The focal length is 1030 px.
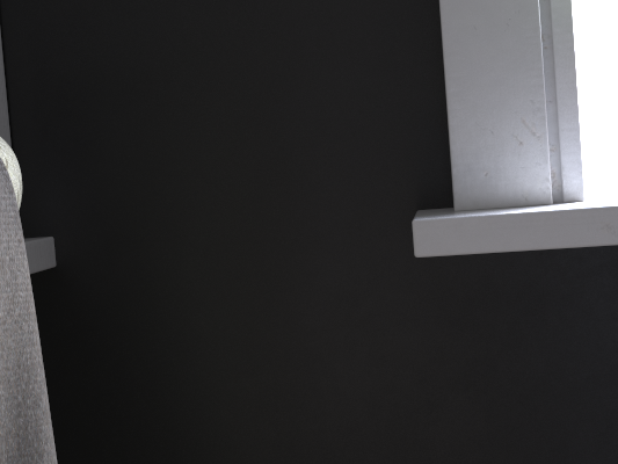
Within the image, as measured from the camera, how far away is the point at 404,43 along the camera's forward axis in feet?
6.83

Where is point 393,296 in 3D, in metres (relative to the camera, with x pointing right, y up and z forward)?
(0.17, -0.13, 2.12)

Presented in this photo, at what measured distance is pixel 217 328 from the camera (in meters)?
2.18

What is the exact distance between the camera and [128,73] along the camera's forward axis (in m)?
2.16

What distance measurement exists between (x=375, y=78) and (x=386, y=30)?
0.10m

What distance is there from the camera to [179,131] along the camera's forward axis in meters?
2.16

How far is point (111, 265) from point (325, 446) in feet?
1.95

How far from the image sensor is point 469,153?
6.38 feet

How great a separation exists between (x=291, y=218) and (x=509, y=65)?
1.77ft

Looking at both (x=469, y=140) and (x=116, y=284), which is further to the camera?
(x=116, y=284)

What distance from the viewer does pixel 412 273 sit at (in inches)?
83.3

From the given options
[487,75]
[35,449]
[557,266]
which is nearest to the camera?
[35,449]

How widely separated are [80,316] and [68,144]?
14.7 inches

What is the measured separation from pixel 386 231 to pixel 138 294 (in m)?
0.55

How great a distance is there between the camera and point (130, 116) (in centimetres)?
217

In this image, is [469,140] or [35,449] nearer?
[35,449]

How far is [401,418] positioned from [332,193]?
1.60ft

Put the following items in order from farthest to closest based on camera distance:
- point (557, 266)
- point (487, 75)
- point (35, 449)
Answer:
point (557, 266), point (487, 75), point (35, 449)

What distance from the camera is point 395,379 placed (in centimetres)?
214

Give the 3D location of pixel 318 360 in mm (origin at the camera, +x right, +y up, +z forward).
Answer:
(19, -267, 2153)

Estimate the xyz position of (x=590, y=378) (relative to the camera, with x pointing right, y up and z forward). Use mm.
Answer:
(559, -292, 2085)

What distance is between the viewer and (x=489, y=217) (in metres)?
1.79

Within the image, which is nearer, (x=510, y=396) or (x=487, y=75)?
(x=487, y=75)
